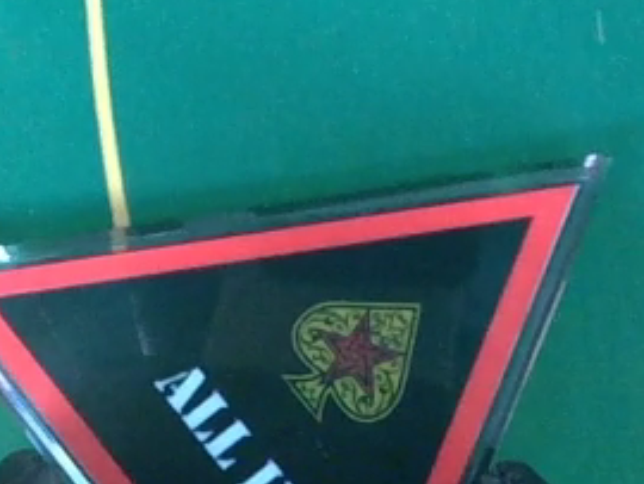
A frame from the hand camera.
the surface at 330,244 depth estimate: 89 millimetres.
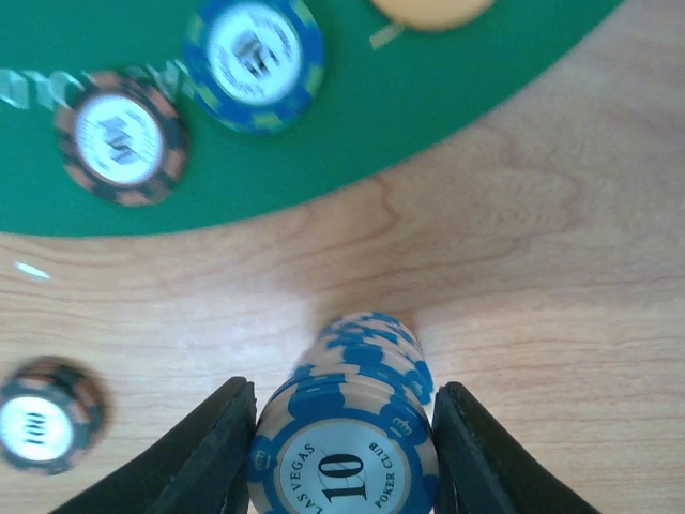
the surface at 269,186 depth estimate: 139 millimetres.
